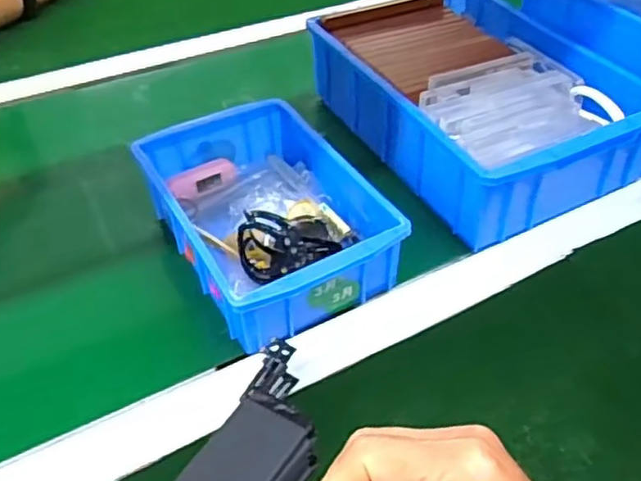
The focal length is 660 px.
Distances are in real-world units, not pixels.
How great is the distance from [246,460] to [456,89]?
33.0cm

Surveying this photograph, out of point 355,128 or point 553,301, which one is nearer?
point 553,301

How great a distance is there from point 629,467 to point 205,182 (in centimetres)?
37.3

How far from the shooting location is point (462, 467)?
0.782 ft

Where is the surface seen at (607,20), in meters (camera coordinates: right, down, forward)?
(0.252, -0.194, 0.553)

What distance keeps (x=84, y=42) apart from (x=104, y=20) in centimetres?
5.3

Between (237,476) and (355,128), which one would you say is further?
(355,128)

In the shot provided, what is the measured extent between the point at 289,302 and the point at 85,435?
0.478 feet

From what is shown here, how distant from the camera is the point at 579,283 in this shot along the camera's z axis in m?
0.478

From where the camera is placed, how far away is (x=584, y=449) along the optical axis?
0.380 metres

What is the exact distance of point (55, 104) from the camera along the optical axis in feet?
2.287

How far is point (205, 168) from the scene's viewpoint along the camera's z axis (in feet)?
1.814

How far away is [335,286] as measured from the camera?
0.450 m

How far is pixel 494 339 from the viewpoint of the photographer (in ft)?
1.477

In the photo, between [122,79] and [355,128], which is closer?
[355,128]

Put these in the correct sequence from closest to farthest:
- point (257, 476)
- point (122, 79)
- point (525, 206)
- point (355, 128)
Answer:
point (257, 476), point (525, 206), point (355, 128), point (122, 79)

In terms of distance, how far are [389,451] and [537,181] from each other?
304mm

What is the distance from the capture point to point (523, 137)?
1.630 feet

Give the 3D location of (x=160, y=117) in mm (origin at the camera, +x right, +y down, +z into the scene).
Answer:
(-157, -122, 662)

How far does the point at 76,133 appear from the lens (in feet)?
2.146

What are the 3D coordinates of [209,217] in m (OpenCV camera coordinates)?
(-0.089, -0.019, 0.544)

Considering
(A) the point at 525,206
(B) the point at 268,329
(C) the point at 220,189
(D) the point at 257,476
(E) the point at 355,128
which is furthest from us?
(E) the point at 355,128

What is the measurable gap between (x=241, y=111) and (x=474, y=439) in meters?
0.388
